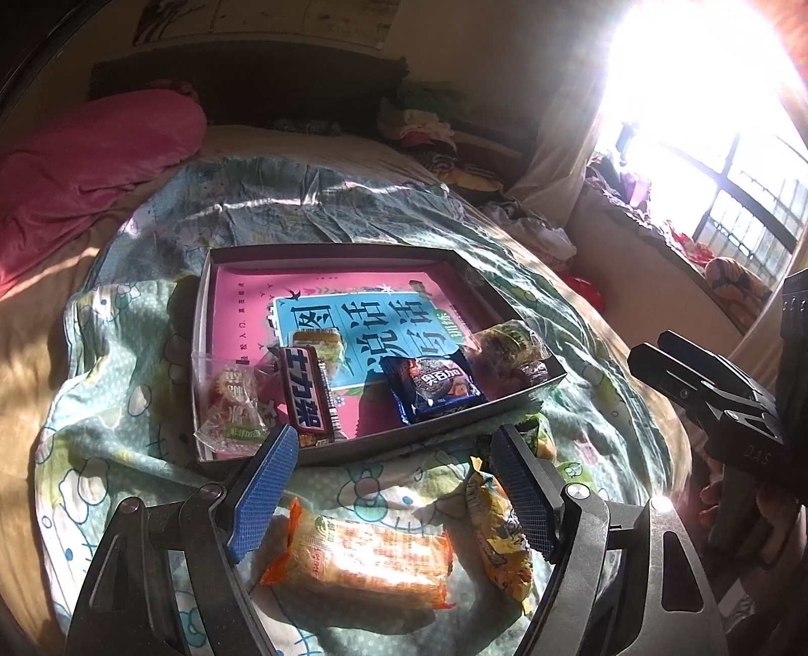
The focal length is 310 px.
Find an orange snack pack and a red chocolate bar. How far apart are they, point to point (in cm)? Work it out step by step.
Orange snack pack: at (358, 560), depth ≈ 12.6 cm
Red chocolate bar: at (308, 398), depth ≈ 17.9 cm
Difference across the image ≈ 8.1 cm
Depth difference = 17.9 - 12.6 = 5.3 cm
Distance = sqrt(difference across the image^2 + depth difference^2) = sqrt(8.1^2 + 5.3^2) = 9.7 cm
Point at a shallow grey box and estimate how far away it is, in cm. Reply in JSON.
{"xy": [329, 250], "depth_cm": 32.8}
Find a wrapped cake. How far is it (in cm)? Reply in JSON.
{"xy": [510, 347], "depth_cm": 26.6}
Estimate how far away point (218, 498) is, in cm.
6.8
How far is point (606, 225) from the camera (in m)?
1.39
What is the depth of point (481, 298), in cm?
36.1
